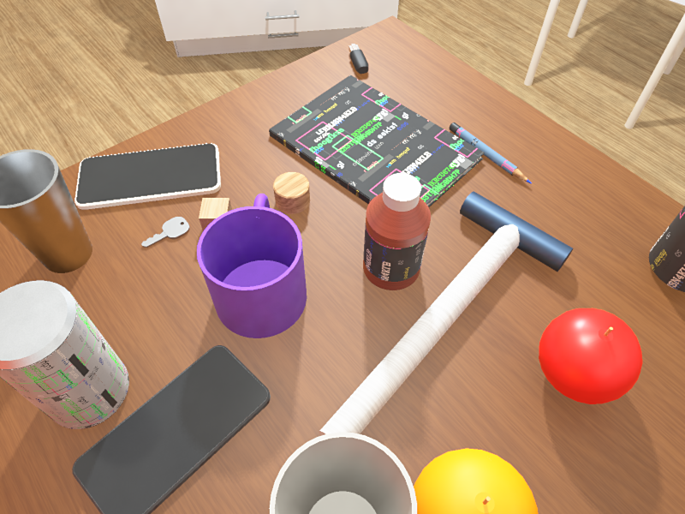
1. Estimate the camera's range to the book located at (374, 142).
620 mm.
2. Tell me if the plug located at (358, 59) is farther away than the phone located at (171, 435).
Yes.
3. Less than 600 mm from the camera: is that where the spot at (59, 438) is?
Yes.
